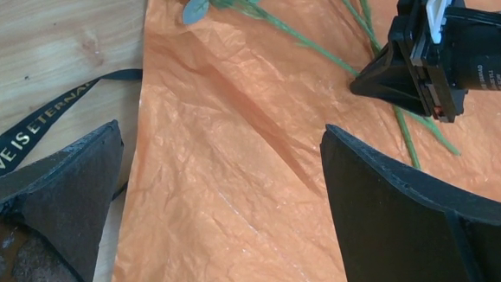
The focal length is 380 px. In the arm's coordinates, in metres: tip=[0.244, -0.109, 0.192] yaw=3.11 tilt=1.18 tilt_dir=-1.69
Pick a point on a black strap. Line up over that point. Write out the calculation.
Black strap: pixel (3, 157)
Going straight down, the gripper lands at: (175, 162)
Offset right in the picture ~ -0.129 m
Offset up in the picture ~ -0.001 m
Picture right, in the arm's axes = (cos(yaw), sin(yaw)) = (cos(3.11), sin(3.11)) = (-1.000, 0.032)
Picture up, in the arm's axes = (-sin(yaw), cos(yaw)) = (-0.032, -1.000)
Move = offset right * picture right + offset up * picture up = -0.129 * (-1.000, 0.032) + (-0.001) * (-0.032, -1.000) = (0.129, -0.003) m
Goal = tip + move = (0.244, -0.109) + (0.129, -0.003) = (0.373, -0.112) m
Length of the move = sqrt(0.129**2 + (-0.003)**2) = 0.129 m
Lined up to begin with (within 0.02 m)? 0.129 >= 0.02, so no
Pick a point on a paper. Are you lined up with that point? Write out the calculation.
Paper: pixel (227, 227)
Going straight down, the gripper lands at: (175, 162)
Offset right in the picture ~ 0.047 m
Offset up in the picture ~ -0.052 m
Picture right, in the arm's axes = (cos(yaw), sin(yaw)) = (cos(3.11), sin(3.11)) = (-1.000, 0.032)
Picture up, in the arm's axes = (-sin(yaw), cos(yaw)) = (-0.032, -1.000)
Move = offset right * picture right + offset up * picture up = 0.047 * (-1.000, 0.032) + (-0.052) * (-0.032, -1.000) = (-0.045, 0.054) m
Goal = tip + move = (0.244, -0.109) + (-0.045, 0.054) = (0.199, -0.055) m
Length of the move = sqrt((-0.045)**2 + 0.054**2) = 0.070 m
Lined up (within 0.02 m)? 0.070 >= 0.02, so no
